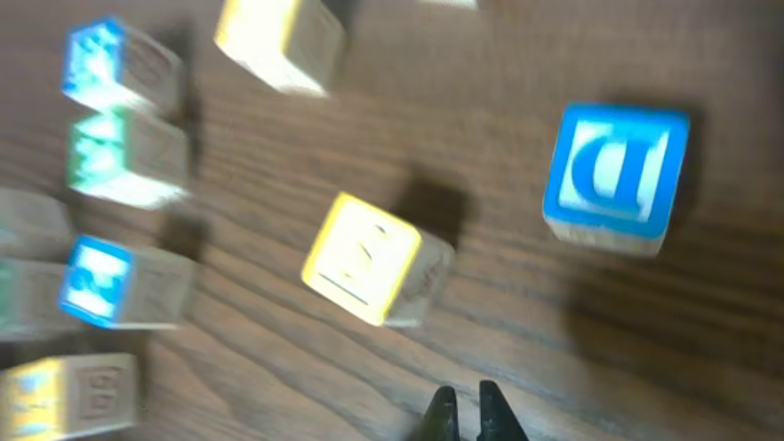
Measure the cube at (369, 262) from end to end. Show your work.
Physical size ≈ 4.1 cm
Endpoints: (318, 237), (434, 295)
Size in pixels = √((434 - 318)² + (295 - 237)²) = 130 px
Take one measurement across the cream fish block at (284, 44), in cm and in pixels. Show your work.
Physical size ≈ 4.6 cm
Endpoints: (215, 38), (342, 49)
Size in pixels = √((342 - 215)² + (49 - 38)²) = 127 px
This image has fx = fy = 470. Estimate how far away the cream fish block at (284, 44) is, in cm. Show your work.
Distance = focal length · physical size / size in pixels = 470 · 4.6 / 127 = 17.0 cm
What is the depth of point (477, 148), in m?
0.161
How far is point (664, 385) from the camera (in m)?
0.130
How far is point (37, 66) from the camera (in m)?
0.263
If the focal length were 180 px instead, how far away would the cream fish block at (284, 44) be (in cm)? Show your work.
Distance = focal length · physical size / size in pixels = 180 · 4.6 / 127 = 6.5 cm
